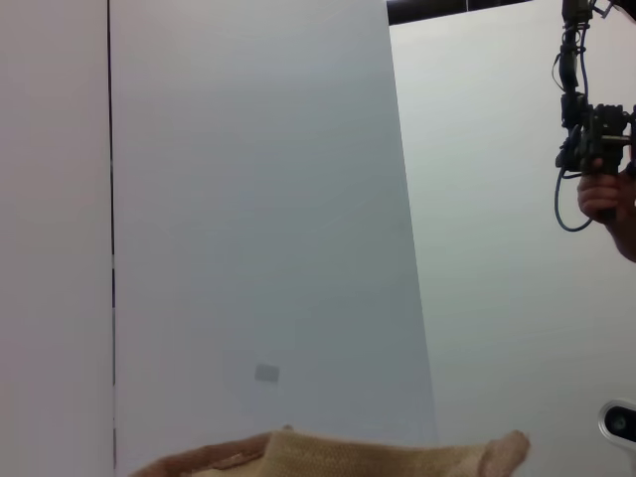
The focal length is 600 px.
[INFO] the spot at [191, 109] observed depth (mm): 830
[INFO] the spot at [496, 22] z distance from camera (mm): 1890
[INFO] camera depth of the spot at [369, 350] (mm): 734
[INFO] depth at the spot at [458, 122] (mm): 1762
